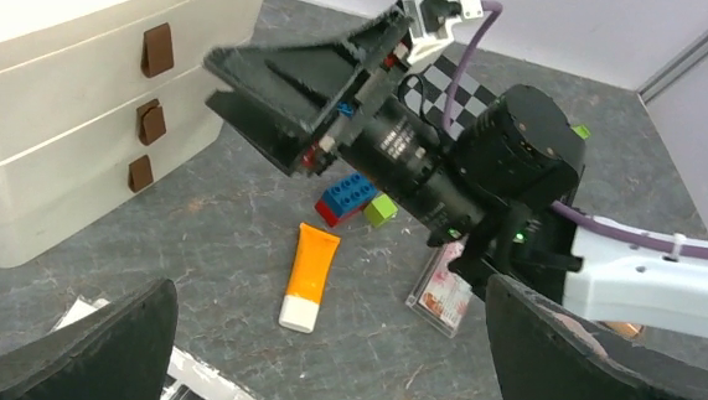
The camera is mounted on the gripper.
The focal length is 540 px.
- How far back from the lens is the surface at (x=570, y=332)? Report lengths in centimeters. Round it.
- Somewhere near 10 cm.
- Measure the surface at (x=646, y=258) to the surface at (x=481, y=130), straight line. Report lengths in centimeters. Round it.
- About 14 cm.
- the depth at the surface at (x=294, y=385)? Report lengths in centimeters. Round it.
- Depth: 48 cm.
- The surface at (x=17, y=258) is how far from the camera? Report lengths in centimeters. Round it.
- Its depth is about 43 cm.
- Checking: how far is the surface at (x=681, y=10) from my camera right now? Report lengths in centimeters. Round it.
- 92 cm.
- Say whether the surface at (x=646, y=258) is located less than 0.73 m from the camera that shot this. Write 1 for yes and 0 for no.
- 1
